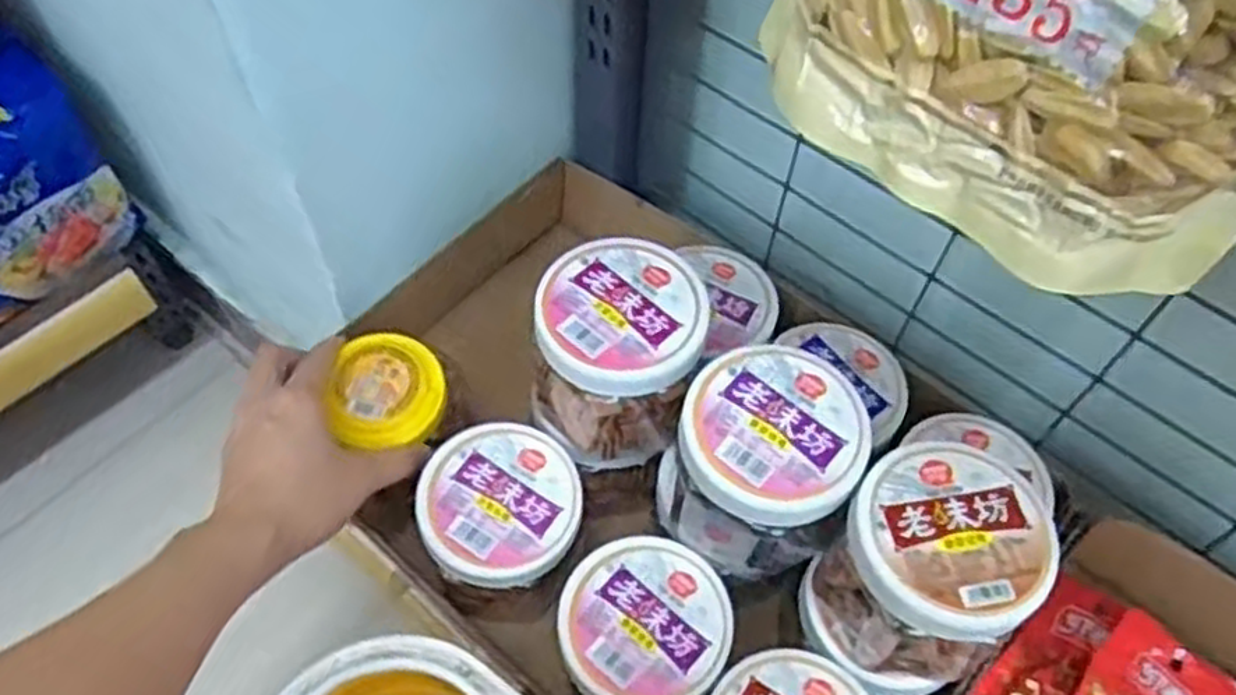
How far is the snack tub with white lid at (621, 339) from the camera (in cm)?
50.9
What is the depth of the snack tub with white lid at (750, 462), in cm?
47.7
